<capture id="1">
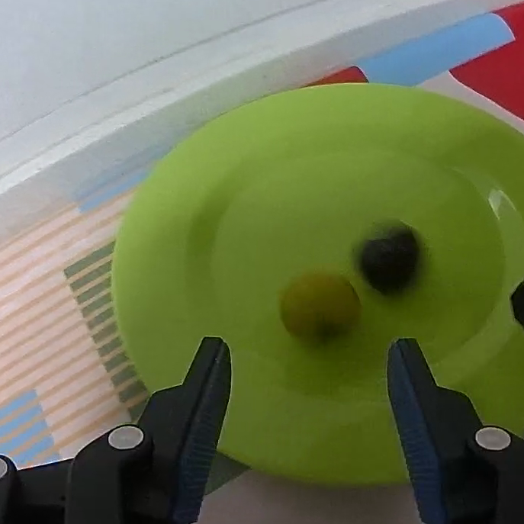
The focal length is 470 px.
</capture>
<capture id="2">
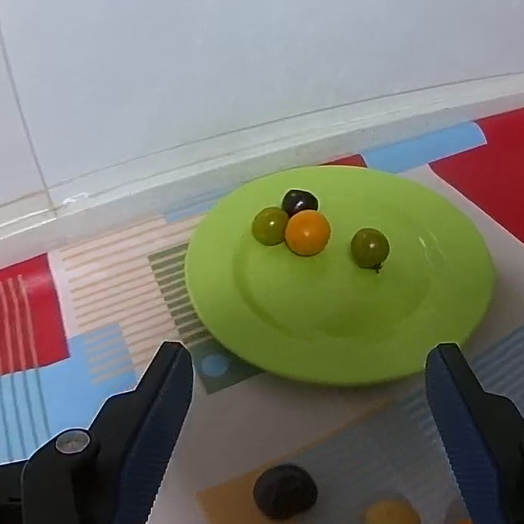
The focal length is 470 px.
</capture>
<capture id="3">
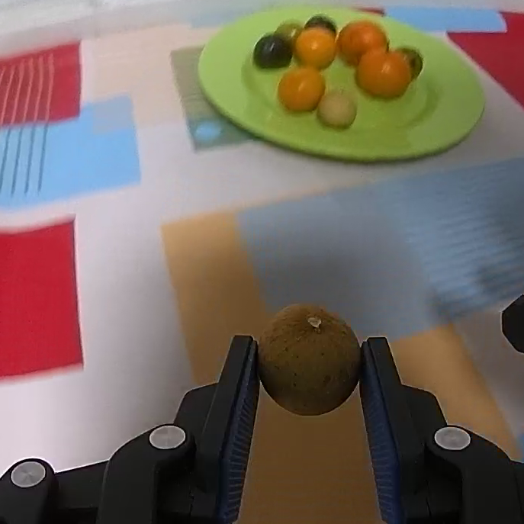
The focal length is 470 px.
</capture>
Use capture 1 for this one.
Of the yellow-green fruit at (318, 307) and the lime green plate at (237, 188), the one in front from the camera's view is the yellow-green fruit.
